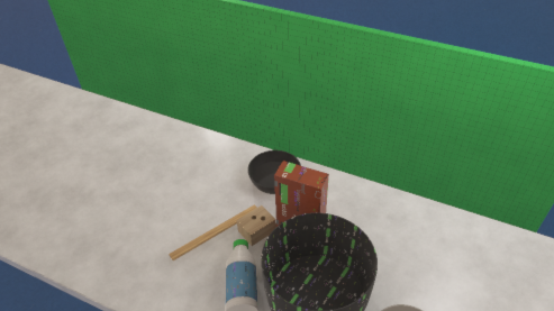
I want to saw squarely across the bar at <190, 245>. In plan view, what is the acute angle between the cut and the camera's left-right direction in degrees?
54
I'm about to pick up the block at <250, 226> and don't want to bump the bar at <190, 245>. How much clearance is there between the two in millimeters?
18
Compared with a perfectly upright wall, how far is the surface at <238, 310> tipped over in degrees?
0
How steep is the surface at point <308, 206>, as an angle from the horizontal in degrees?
90
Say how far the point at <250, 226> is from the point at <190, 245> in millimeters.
131
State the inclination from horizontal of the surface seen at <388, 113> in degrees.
90
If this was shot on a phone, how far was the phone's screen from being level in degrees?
46
